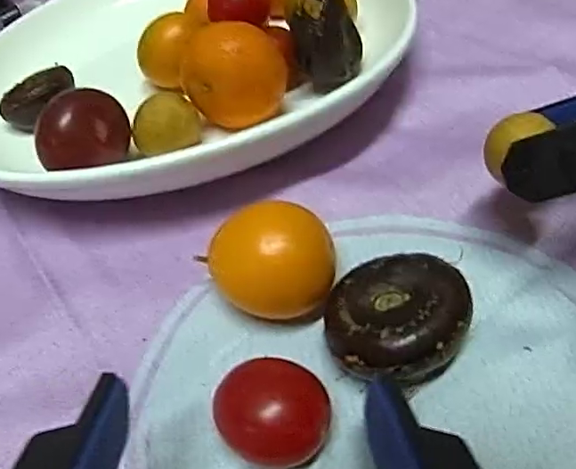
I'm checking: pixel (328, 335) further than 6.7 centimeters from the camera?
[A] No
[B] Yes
[B]
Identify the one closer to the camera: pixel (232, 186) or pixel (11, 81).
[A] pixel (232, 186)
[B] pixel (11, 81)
[A]
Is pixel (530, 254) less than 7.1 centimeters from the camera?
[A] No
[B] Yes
[A]
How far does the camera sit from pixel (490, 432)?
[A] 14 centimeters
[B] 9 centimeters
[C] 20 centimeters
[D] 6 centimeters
[A]
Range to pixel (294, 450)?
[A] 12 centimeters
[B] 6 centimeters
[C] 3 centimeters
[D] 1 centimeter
[A]
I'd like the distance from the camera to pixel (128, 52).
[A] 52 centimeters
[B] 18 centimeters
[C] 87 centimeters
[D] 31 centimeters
[D]
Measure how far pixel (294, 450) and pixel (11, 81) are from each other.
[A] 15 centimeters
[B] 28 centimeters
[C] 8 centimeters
[B]
